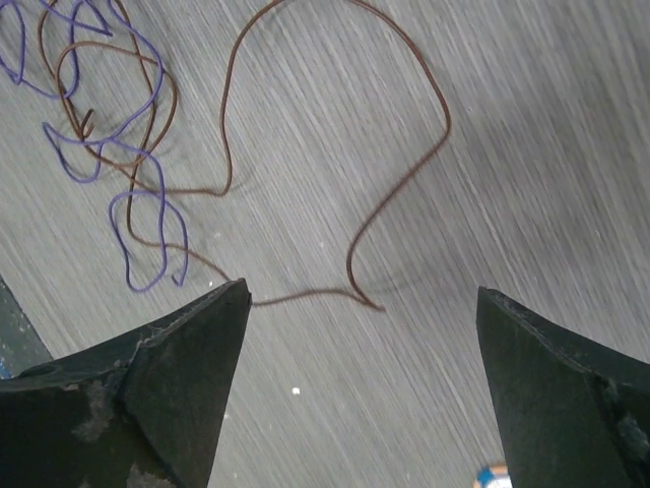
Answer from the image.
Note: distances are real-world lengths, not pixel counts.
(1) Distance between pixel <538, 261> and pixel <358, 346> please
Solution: 10.4 centimetres.
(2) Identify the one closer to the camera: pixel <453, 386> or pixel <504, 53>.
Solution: Pixel <504, 53>.
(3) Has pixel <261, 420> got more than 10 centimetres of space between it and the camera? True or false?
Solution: True.
